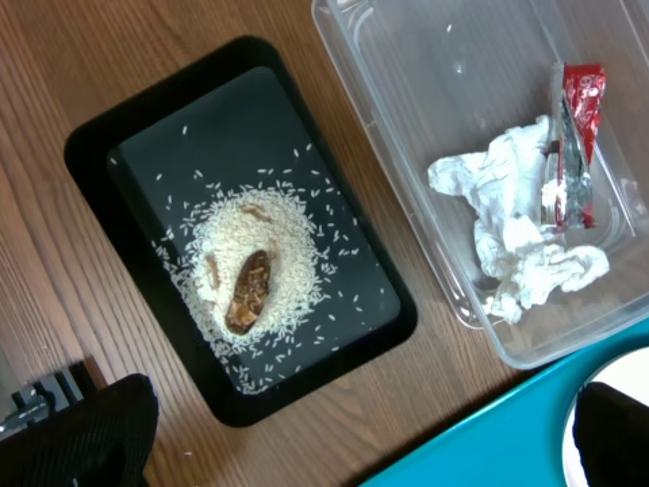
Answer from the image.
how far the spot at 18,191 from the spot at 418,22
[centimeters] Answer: 36.8 centimeters
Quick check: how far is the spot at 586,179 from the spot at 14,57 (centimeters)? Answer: 47.3 centimeters
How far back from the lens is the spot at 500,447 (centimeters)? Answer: 38.5 centimeters
